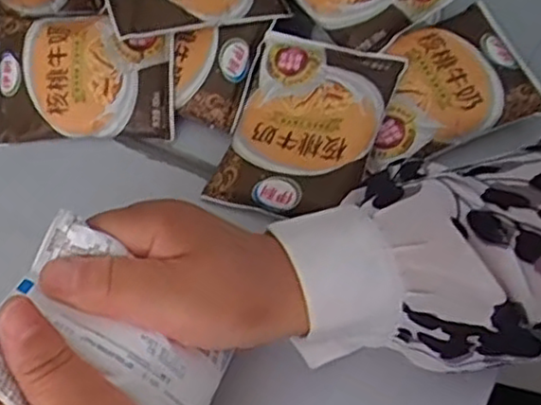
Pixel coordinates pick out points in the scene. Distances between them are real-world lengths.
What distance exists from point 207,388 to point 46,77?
10.24 inches

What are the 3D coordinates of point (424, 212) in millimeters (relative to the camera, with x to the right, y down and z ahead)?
(75, 5, 349)

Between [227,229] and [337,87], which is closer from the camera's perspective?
[227,229]

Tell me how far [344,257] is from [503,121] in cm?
18.7

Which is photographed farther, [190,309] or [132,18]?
[132,18]

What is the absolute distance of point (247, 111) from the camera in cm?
47.7

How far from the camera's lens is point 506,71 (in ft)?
1.548

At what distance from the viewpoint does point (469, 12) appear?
49.0 centimetres

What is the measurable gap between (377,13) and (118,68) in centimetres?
18.0

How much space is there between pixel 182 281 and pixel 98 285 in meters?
0.036

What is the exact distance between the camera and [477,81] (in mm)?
467

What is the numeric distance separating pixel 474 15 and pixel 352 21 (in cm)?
8.3

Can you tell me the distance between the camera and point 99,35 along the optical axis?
485 millimetres

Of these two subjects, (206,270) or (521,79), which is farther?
(521,79)

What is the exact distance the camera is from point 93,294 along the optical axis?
0.297 m

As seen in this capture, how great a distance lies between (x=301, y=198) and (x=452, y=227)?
0.408ft

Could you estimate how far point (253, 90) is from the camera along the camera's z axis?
19.08 inches

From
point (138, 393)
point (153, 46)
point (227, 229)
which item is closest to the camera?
point (138, 393)

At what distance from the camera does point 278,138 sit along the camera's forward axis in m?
0.463

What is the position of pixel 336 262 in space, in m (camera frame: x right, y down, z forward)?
(0.031, 0.029, 0.336)

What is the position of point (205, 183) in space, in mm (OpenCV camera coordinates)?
(-44, -13, 469)

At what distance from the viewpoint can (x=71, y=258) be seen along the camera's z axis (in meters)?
0.305

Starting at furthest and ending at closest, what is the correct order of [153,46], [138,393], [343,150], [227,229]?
[153,46] > [343,150] > [227,229] > [138,393]
